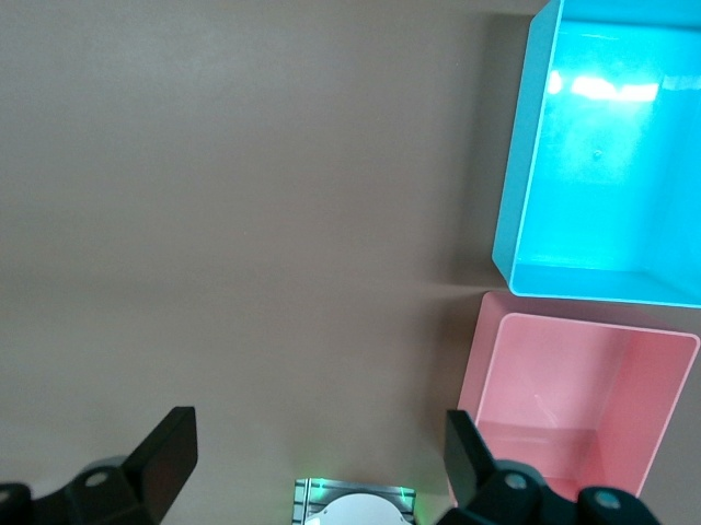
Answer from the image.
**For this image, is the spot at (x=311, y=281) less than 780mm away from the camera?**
yes

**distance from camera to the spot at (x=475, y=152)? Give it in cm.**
51cm

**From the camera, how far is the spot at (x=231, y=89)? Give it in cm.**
49cm

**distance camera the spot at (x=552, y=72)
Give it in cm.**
49cm

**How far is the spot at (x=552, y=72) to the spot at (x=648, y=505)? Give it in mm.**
655mm

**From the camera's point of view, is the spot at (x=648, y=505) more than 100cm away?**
no

